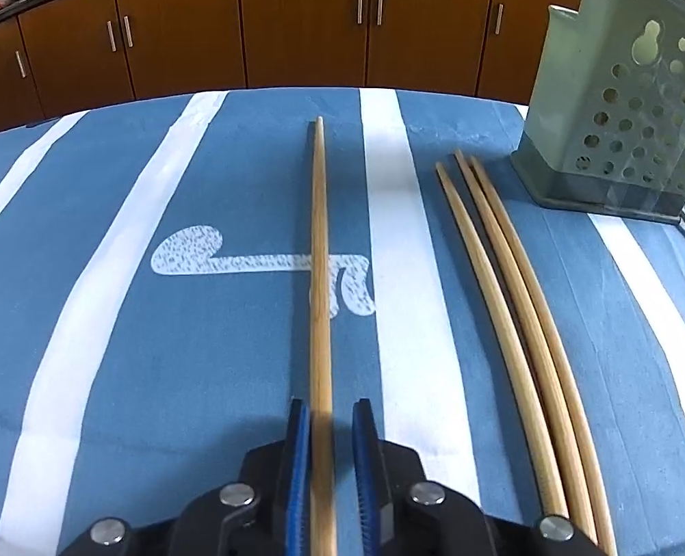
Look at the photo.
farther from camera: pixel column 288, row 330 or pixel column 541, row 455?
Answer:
Pixel column 288, row 330.
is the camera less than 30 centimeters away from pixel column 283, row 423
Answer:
Yes.
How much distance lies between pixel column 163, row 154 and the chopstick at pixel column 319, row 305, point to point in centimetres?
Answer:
About 16 centimeters.
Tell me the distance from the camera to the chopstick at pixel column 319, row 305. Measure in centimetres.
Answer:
About 16 centimeters.
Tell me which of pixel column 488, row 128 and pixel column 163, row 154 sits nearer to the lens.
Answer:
Pixel column 163, row 154.
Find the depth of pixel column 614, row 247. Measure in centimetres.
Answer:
About 20 centimeters.
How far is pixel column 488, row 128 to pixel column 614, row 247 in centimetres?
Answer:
About 13 centimeters.
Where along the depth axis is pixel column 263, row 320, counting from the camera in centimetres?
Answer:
About 16 centimeters.
